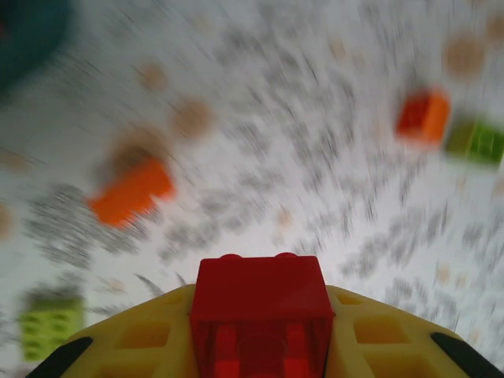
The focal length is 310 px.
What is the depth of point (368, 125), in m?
0.234
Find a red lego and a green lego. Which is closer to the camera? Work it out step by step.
Red lego: at (261, 316), depth ≈ 6.6 cm
Green lego: at (51, 320), depth ≈ 18.8 cm
Comparison: 6.6 < 18.8
Answer: red lego
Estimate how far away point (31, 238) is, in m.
0.201
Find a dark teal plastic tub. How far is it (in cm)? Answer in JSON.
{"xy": [35, 24], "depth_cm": 17.2}
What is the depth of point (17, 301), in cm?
20.3
